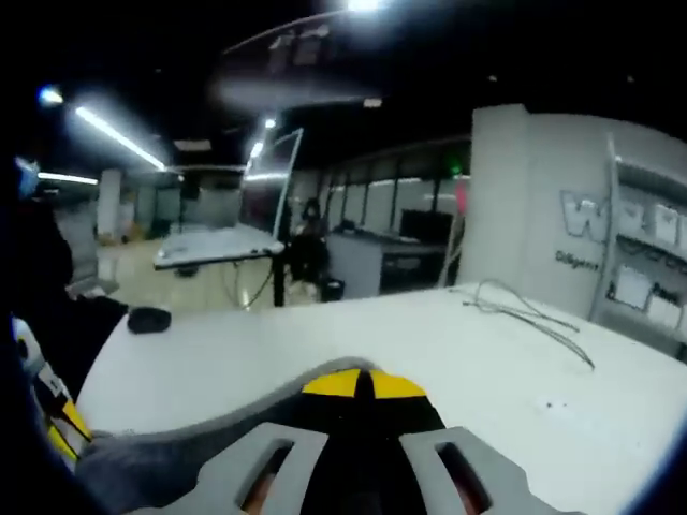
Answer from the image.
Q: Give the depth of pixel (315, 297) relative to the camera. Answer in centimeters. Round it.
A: Around 258 centimeters
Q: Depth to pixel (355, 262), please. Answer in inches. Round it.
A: Around 92 inches
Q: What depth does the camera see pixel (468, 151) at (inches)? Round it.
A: Around 109 inches
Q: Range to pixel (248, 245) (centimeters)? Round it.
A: Around 42 centimeters
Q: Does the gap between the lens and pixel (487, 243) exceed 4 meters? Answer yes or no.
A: No
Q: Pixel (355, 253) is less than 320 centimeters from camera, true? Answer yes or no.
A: Yes
